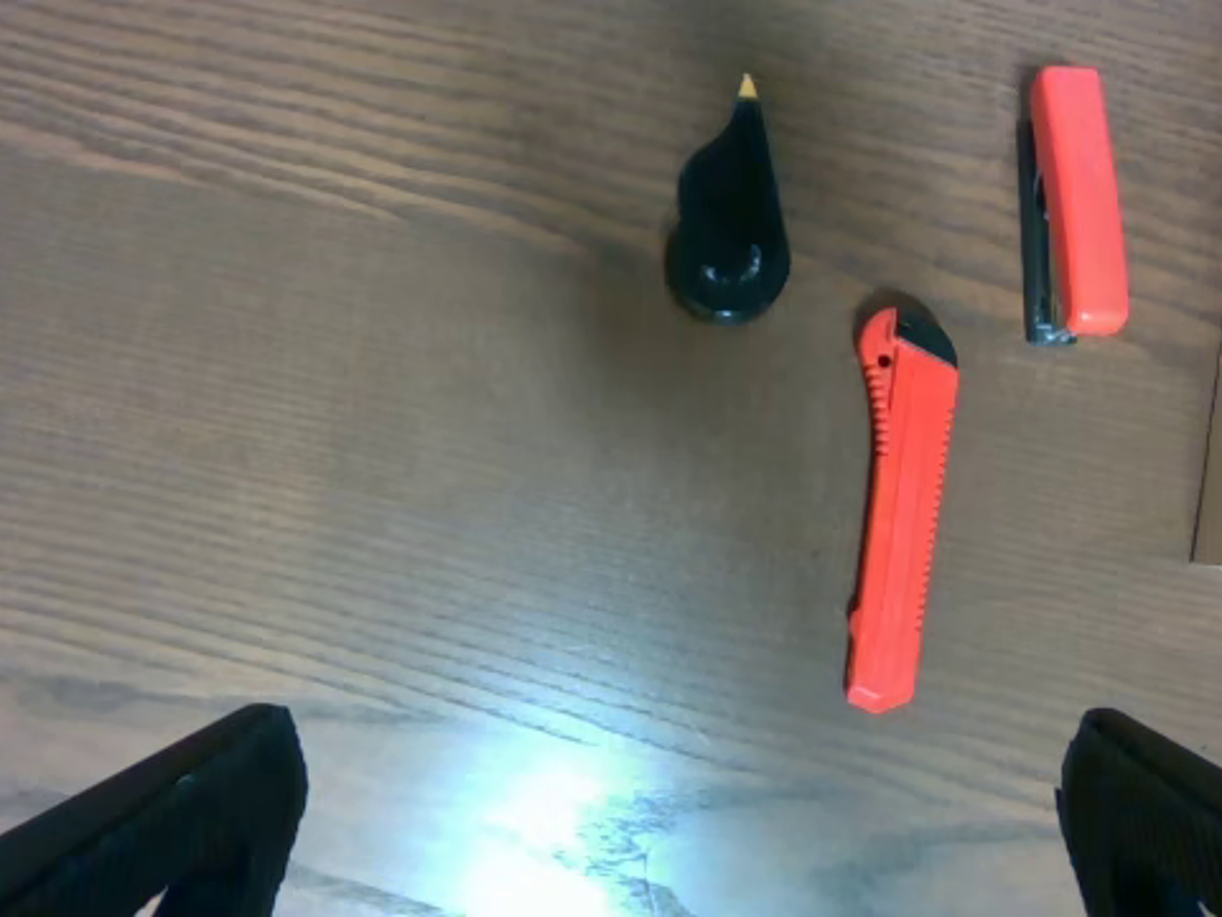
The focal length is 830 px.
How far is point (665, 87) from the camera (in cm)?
32.8
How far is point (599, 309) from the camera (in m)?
0.320
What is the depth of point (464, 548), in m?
0.311
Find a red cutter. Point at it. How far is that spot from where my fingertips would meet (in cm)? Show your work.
Where the fingertips would meet: at (667, 752), depth: about 9.5 cm
Red cutter: at (905, 347), depth: about 30.6 cm
Forward = object depth - fingertip depth = 30.6 - 9.5 = 21.1 cm
Right of the fingertips: about 8.6 cm
Down from the fingertips: about -7.5 cm
Distance = sqrt(forward^2 + right^2 + down^2) = sqrt(21.1^2 + 8.6^2 + (-7.5)^2) = 24.0 cm
